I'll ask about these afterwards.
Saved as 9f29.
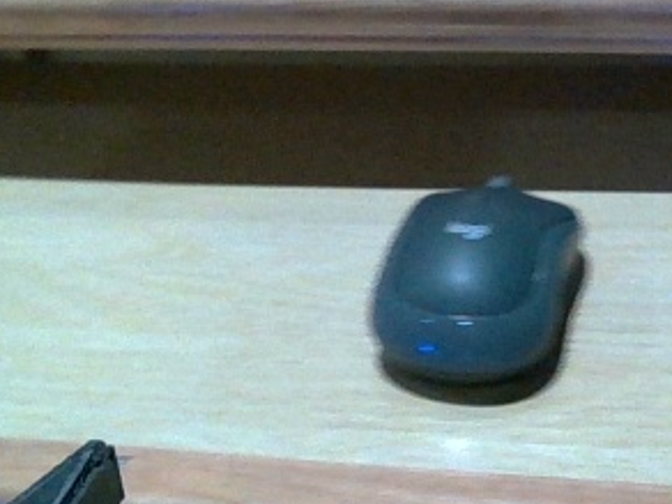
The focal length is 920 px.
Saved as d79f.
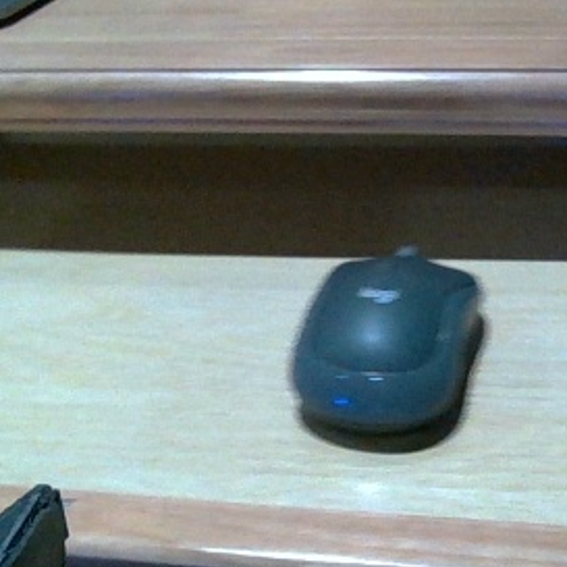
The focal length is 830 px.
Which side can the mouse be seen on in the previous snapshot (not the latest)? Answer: Right
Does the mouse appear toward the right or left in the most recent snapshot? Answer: Right
